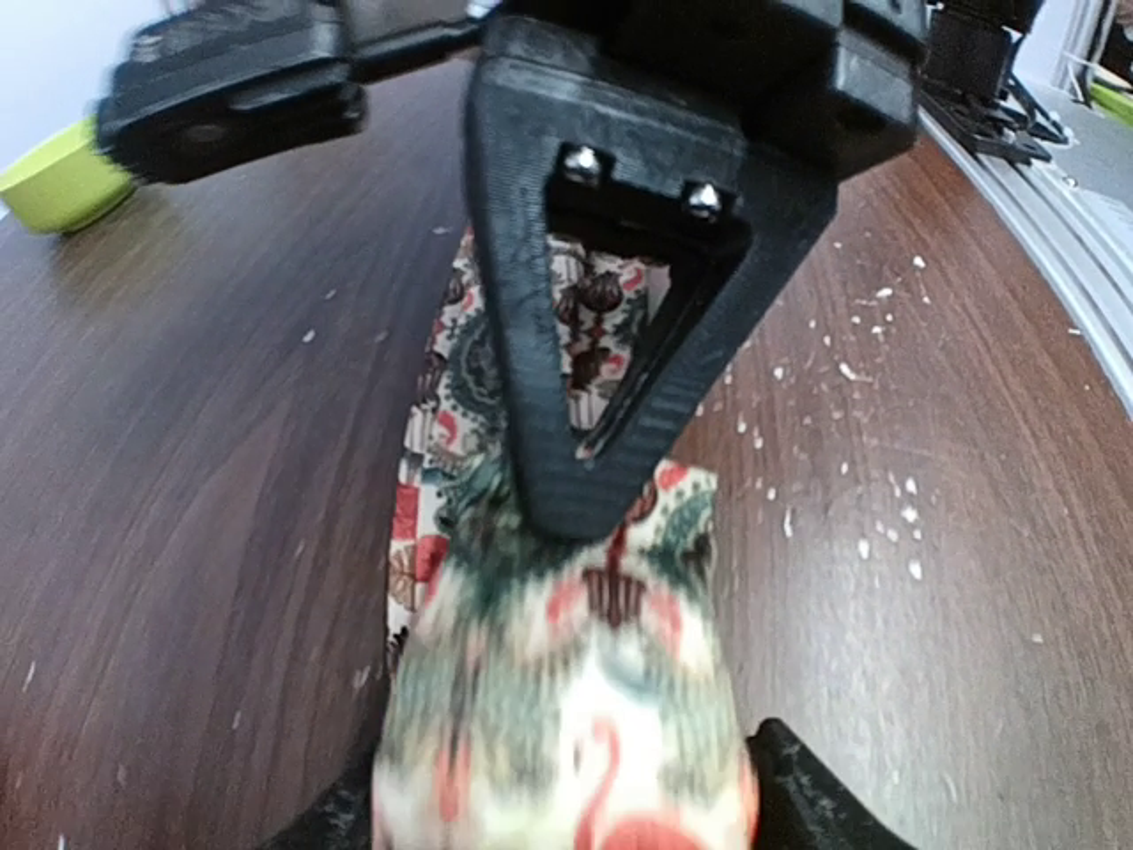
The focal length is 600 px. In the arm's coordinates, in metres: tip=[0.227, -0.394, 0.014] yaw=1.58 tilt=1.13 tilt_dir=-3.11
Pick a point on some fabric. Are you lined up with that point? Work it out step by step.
Fabric: at (560, 716)
Spot straight below the gripper: (587, 752)
Gap right in the picture ≈ -0.002 m
Gap up in the picture ≈ -0.001 m
Picture right, in the arm's axes = (cos(yaw), sin(yaw)) = (cos(1.58), sin(1.58)) = (-0.009, 1.000)
Picture up, in the arm's axes = (-sin(yaw), cos(yaw)) = (-1.000, -0.009)
Move = gap right * picture right + gap up * picture up = -0.002 * (-0.009, 1.000) + (-0.001) * (-1.000, -0.009) = (0.001, -0.002) m
Goal = tip + move = (0.227, -0.394) + (0.001, -0.002) = (0.228, -0.396) m
Length of the move = sqrt(0.001^2 + (-0.002)^2) = 0.002 m
Lined up (within 0.02 m)? 0.002 < 0.02, so yes
